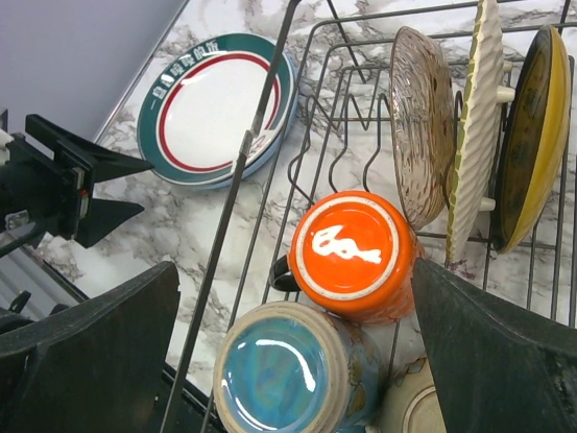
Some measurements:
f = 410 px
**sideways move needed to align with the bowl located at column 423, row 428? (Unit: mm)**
71 mm right

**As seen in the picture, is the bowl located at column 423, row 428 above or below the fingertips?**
Below

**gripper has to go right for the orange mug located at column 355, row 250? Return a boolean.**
True

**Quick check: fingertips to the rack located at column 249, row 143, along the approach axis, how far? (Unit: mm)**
186 mm

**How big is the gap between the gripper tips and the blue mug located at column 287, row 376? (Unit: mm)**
100 mm

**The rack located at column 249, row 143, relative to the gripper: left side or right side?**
Left

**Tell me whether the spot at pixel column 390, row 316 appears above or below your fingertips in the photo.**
Below

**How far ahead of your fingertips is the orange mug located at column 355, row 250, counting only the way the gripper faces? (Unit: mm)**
72 mm

